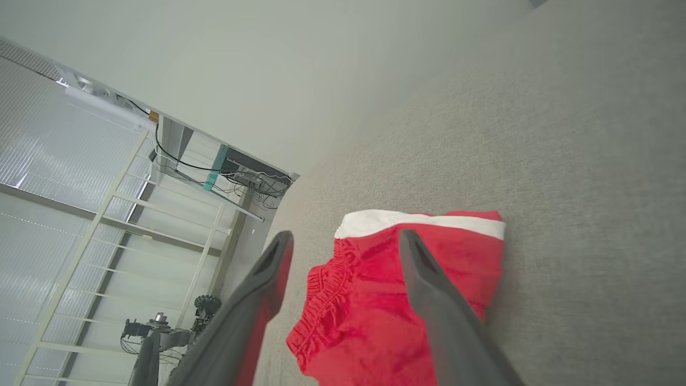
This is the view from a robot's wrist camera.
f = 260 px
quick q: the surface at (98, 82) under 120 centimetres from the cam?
Yes.
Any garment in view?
Yes.
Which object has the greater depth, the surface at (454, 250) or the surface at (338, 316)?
surface at (338, 316)
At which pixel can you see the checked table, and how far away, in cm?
Not in this picture.
